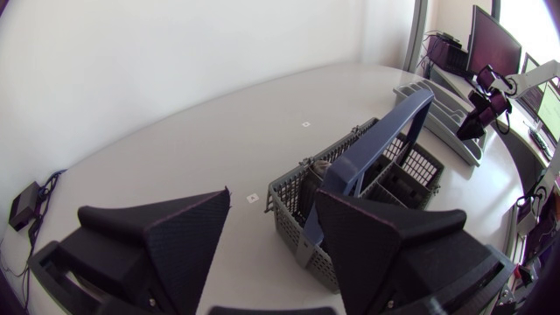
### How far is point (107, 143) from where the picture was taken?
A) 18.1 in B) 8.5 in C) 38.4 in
A) 18.1 in

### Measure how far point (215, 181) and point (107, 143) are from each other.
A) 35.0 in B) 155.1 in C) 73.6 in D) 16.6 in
D) 16.6 in

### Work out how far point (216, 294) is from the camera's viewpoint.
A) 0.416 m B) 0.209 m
B) 0.209 m

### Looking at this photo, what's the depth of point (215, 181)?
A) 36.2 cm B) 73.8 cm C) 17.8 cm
A) 36.2 cm

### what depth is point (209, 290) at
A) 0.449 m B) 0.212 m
B) 0.212 m

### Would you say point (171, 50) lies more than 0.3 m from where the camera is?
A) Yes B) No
A) Yes

